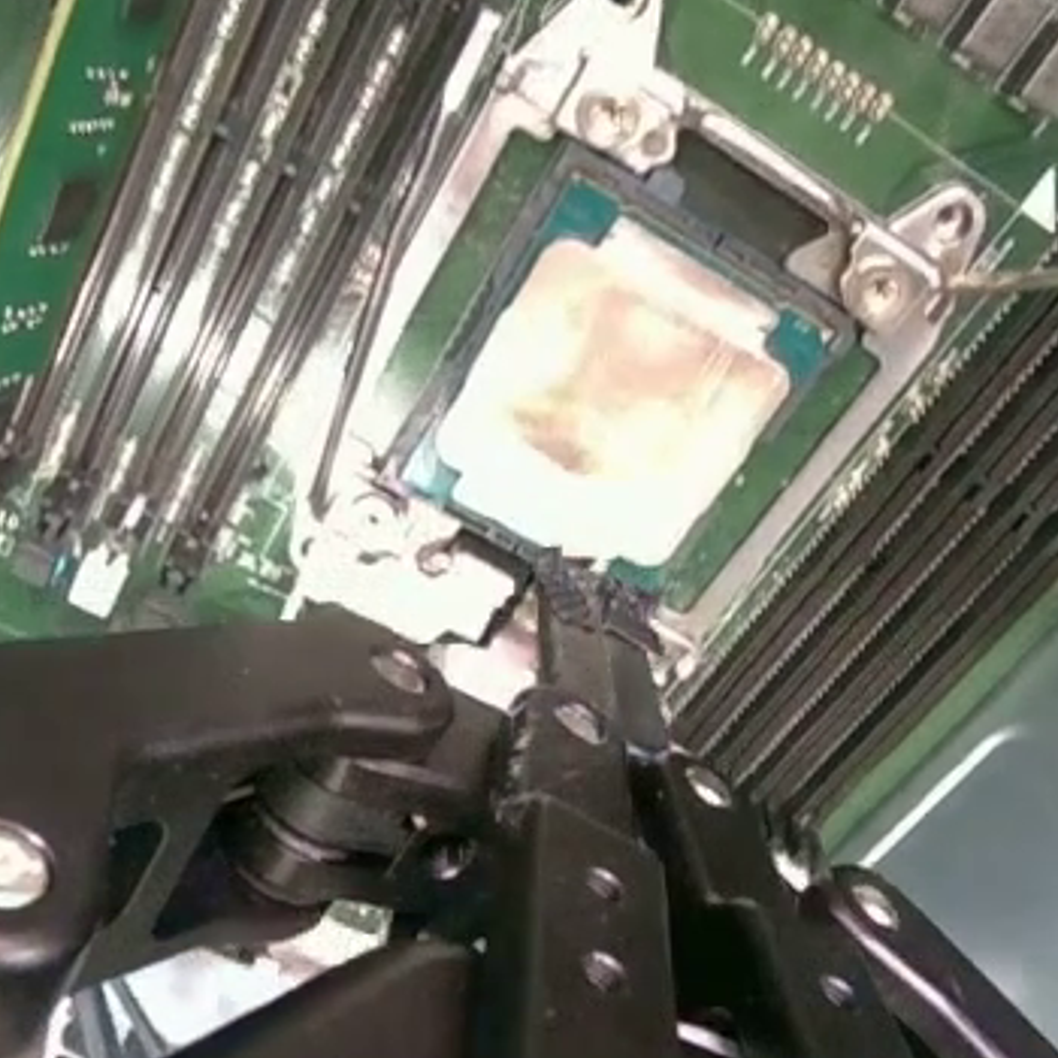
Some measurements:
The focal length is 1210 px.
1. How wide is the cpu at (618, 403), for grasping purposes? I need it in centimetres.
4.3 centimetres
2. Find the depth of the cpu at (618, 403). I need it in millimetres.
179 millimetres
